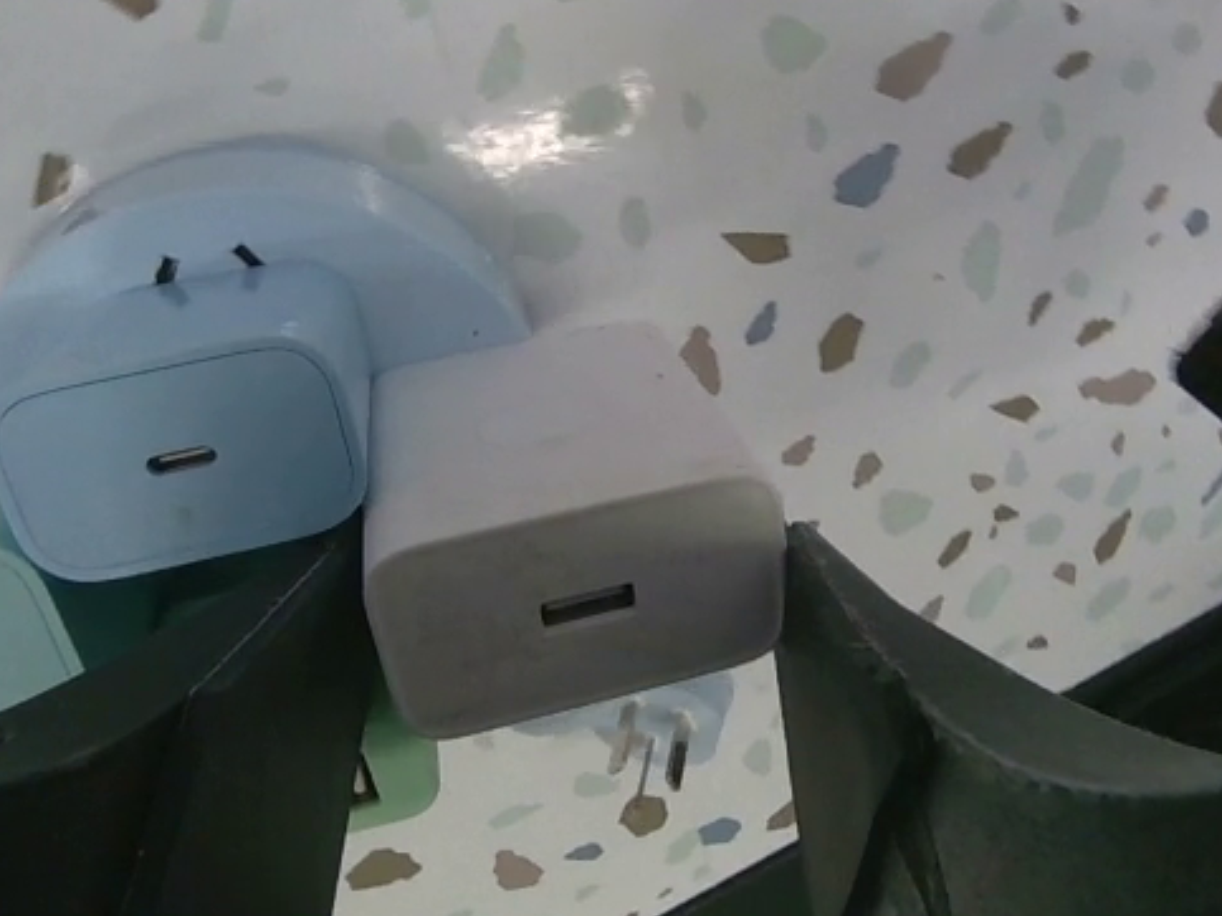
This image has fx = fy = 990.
1. If the robot picked up the blue charger at column 173, row 446, which way would it have to carry it in the image to reach the blue disc, down or up?
up
2. In which direction, left or right, would the blue charger at column 173, row 446 need to slide to be horizontally centred in this wrist-camera image?
right
3. Which horizontal direction in the frame leads the blue disc to the white charger at column 565, row 519?
right
4. Check this for me: is the white charger at column 565, row 519 wider than 0.9 in?
yes
5. In the wrist camera image, which vertical direction is the blue disc from the white charger at column 565, row 519? Reply with down or up.
up
